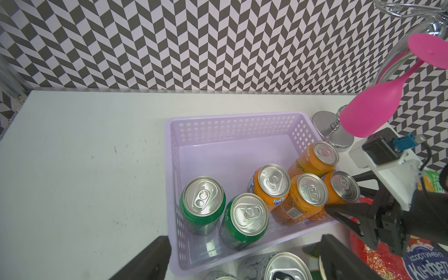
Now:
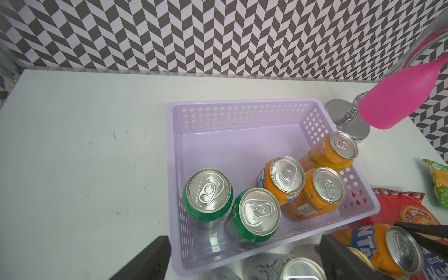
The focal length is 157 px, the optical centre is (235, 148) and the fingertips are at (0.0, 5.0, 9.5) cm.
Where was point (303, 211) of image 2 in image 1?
[291, 215]
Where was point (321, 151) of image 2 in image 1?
[306, 158]
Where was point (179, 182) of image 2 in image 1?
[176, 191]
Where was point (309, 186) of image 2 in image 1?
[294, 191]
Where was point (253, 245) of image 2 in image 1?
[245, 247]
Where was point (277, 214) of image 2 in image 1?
[265, 216]
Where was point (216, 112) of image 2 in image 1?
[210, 126]
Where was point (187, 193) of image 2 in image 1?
[183, 199]
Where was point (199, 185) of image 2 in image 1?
[194, 192]
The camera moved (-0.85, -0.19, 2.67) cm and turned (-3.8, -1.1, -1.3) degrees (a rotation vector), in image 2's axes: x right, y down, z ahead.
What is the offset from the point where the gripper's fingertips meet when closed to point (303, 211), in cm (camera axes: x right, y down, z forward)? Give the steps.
Same point in image 1: (291, 215)
Lens distortion: small
With the camera's turn undone = (291, 215) rotated by (3.8, 1.1, 1.3) degrees = (292, 205)
Parallax in x = 292 - 303 = -11 px
Pixels from centre = 292 - 235 = 57 px
Depth = (focal length * move right - pixels from centre * move ahead) / parallax = (157 * (-0.85) - 57 * 2.67) / (-11) = (-133.45 - 152.19) / (-11) = -285.64 / (-11) = 26.0 cm
Right of the camera ≈ 11.1 cm
Down from the camera ≈ 9.7 cm
Offset = (right, down, depth) - fingertips = (11.1, 9.7, 26.0) - (0.0, 5.0, 9.5) = (11.1, 4.7, 16.5) cm
Between the fingers? no
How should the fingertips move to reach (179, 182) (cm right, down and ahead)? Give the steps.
Same point in image 1: (176, 191)
Lens distortion: small
With the camera's turn undone = (176, 191) rotated by (3.8, 1.1, 1.3) degrees = (179, 178)
Parallax in y = 178 - 182 = -4 px, too small to triangulate
Depth by eye ≈ 24.4 cm
Right of the camera ≈ -8.7 cm
Down from the camera ≈ 5.0 cm
Offset = (right, down, depth) - fingertips = (-8.7, 5.0, 24.4) - (0.0, 5.0, 9.5) = (-8.7, 0.0, 14.9) cm
Between the fingers? no
